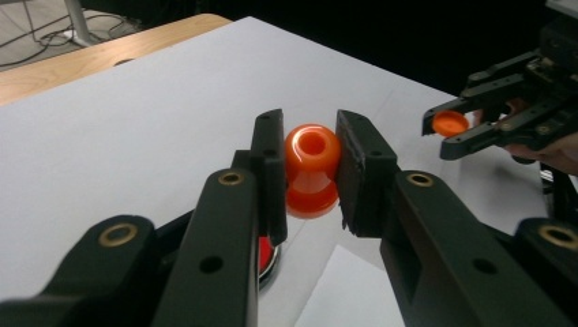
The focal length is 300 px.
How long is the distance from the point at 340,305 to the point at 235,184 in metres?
0.162

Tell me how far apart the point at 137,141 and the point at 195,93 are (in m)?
0.098

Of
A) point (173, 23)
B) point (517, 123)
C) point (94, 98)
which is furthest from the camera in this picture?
point (173, 23)

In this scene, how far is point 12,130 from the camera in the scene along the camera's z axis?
25.5 centimetres

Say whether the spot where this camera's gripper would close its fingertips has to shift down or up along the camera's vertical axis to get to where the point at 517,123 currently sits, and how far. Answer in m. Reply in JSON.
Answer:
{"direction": "up", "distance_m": 0.026}

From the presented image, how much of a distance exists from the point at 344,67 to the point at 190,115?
0.261m

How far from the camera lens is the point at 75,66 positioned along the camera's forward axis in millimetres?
369

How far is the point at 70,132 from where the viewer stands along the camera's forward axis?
26.5cm

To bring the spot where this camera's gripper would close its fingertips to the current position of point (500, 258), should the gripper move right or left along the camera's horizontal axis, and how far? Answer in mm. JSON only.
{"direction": "right", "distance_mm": 32}

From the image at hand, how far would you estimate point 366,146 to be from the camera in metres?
0.082

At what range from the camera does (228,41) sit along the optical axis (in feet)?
1.487

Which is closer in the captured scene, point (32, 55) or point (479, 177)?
point (479, 177)

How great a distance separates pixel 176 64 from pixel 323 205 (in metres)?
0.345

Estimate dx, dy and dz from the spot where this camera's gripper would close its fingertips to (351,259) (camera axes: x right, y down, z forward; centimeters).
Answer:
(4.2, 7.7, 11.5)

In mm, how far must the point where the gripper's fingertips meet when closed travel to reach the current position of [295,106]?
257

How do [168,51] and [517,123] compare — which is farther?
[168,51]

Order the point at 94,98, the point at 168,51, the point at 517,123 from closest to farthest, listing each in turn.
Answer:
the point at 517,123 < the point at 94,98 < the point at 168,51

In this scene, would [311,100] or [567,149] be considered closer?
[567,149]

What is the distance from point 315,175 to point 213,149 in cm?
20.1

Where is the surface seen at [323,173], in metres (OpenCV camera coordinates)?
(0.012, 0.003, 0.099)

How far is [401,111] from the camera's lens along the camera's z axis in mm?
393

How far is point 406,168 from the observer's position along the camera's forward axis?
31.1 cm

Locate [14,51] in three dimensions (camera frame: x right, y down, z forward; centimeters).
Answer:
(-135.9, -55.7, 145.6)

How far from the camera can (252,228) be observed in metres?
0.060

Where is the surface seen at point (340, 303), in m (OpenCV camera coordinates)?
(0.034, 0.094, 0.198)

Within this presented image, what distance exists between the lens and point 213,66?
393 mm
